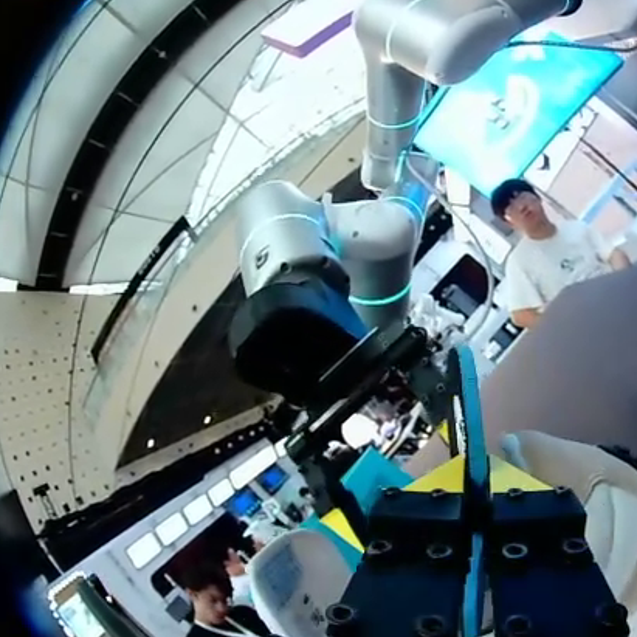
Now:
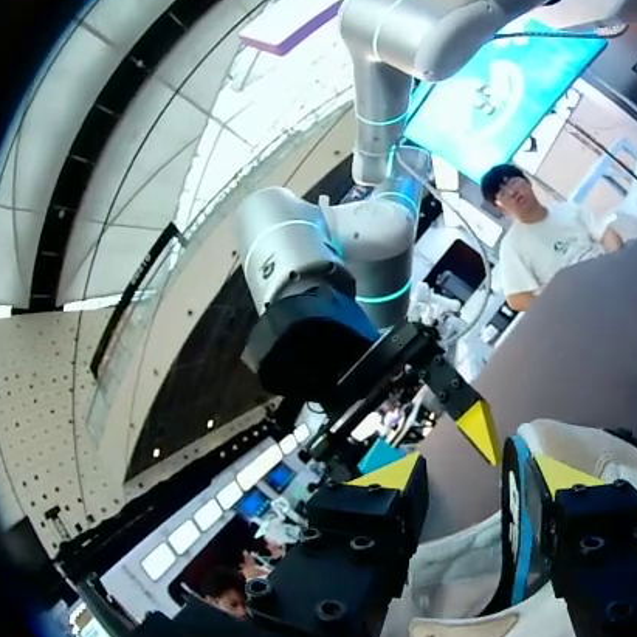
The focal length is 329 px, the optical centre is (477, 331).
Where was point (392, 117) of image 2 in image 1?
[403, 120]
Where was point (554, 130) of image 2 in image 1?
[567, 149]
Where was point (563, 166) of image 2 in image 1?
[575, 185]
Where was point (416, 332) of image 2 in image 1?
[403, 331]
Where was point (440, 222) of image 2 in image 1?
[450, 236]
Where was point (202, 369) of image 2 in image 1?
[202, 365]
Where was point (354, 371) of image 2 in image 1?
[337, 368]
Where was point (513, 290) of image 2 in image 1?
[518, 306]
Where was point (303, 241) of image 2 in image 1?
[299, 234]
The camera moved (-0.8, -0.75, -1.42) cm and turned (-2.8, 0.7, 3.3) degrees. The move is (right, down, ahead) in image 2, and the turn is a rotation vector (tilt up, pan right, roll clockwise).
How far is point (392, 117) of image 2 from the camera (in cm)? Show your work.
In image 1: (403, 120)
Lens distortion: too large to triangulate
Depth ≈ 45.9 cm
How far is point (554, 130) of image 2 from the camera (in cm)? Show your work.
In image 1: (567, 149)
Lens distortion: too large to triangulate
Depth ≈ 326.9 cm
